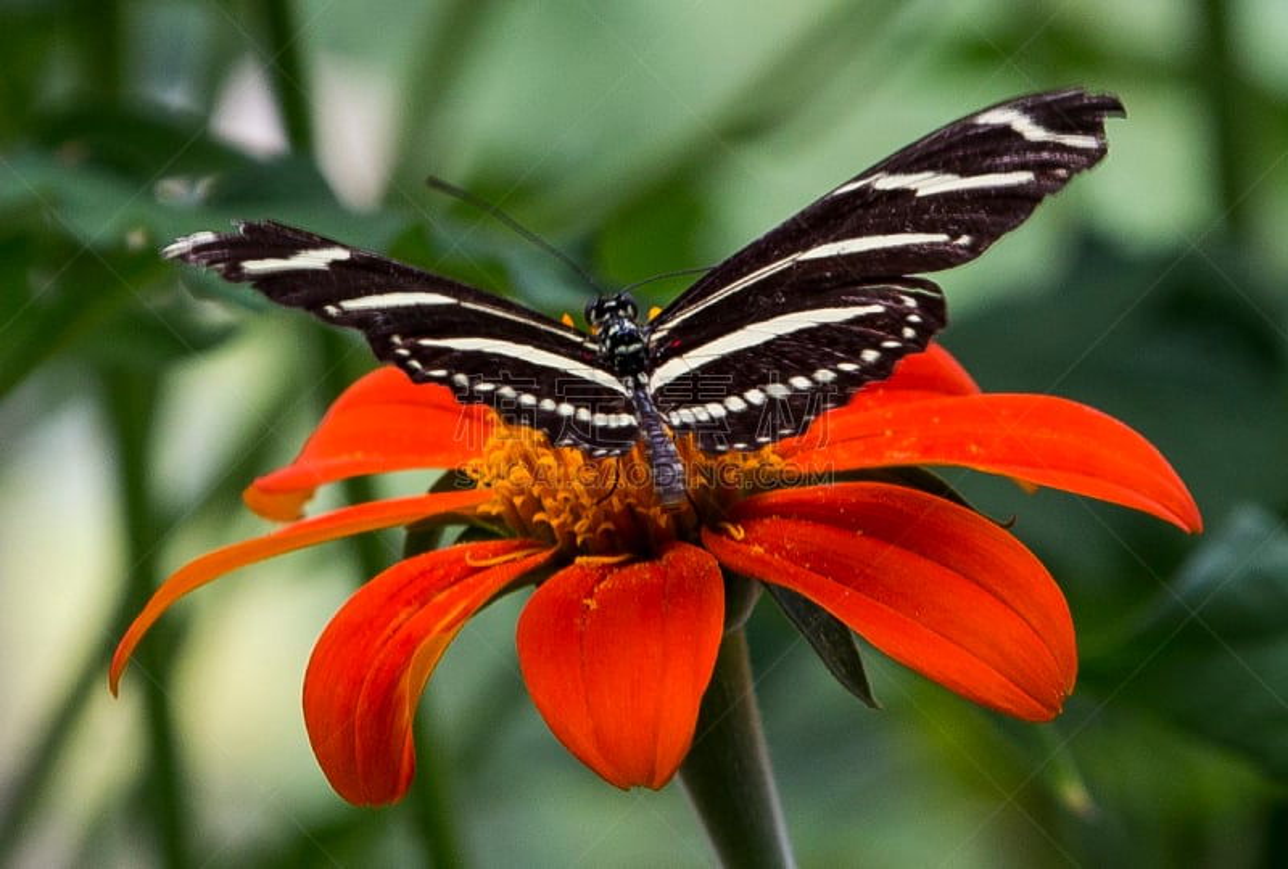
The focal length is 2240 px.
<question>longest dimension the red orange flower
(in inches) Reply in plain English.</question>
<answer>It's 2.8 inches long.</answer>
<question>The flower center disc length? (in inches) Reply in plain English.</question>
<answer>0.9 inches, roughly.</answer>
<question>Estimate, in the real 3D scene, the distance from the flower center disc at column 607, row 491 to the zebra longwing butterfly at column 718, row 322. (in inches) Reply in plain English.</question>
<answer>~0.6 inches</answer>
<question>Tell me the distance between the camera and the orange petal at column 1002, row 446. (in inches) Reply in plain English.</question>
<answer>Estimated at 6.0 inches.</answer>
